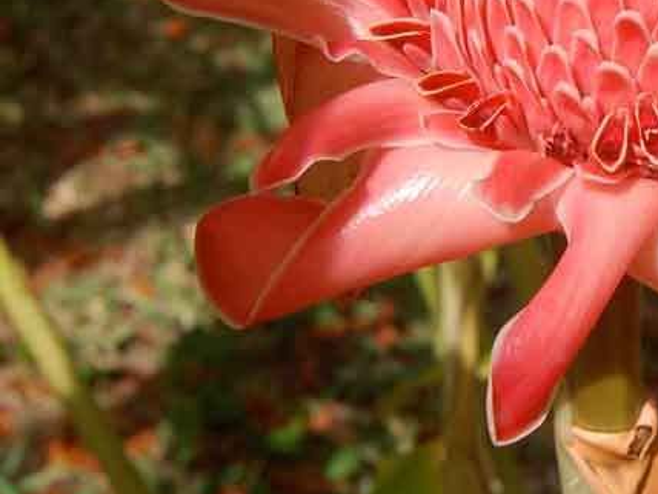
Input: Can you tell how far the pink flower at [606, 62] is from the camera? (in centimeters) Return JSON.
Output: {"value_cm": 35.2}
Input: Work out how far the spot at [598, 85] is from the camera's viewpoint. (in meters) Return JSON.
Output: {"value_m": 0.352}
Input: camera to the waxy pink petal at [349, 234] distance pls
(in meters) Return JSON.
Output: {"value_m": 0.338}
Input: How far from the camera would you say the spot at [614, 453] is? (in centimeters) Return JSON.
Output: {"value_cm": 36.6}
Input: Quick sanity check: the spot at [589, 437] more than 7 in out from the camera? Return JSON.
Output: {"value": true}
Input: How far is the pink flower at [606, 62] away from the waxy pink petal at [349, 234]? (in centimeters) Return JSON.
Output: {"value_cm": 5.3}
